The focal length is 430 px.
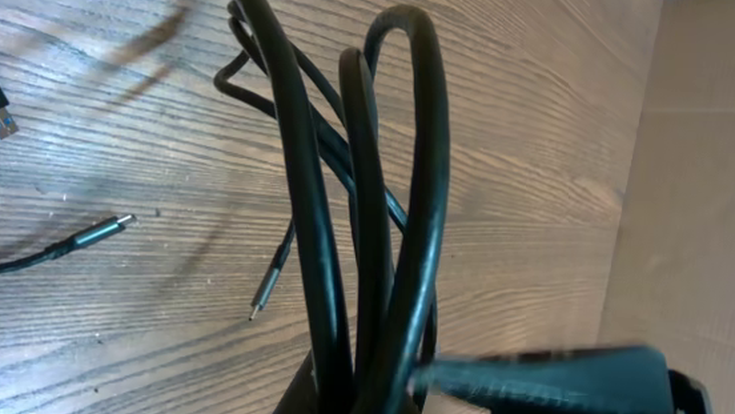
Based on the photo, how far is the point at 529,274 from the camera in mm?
605

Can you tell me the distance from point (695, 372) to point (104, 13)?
0.96m

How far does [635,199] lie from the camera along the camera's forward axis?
0.83m

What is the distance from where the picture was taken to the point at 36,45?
20.2 cm

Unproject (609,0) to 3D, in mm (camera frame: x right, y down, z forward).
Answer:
(358, -306, 647)

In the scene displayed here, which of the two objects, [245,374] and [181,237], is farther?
[245,374]

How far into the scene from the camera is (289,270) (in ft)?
1.07

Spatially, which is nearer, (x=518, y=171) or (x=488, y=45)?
(x=488, y=45)

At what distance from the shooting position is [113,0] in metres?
0.22

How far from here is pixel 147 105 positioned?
24.0 cm

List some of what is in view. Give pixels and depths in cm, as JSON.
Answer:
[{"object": "cardboard wall", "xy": [715, 169], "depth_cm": 75.4}]

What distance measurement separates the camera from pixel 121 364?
0.823ft

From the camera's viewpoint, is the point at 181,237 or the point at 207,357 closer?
the point at 181,237

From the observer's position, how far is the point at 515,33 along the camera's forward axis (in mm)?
488

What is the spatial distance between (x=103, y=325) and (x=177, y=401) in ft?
0.25

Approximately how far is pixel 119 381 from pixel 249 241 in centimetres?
11.4

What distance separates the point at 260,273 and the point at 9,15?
198 millimetres

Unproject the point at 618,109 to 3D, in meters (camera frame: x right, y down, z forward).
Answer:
(0.426, -0.165, 0.742)
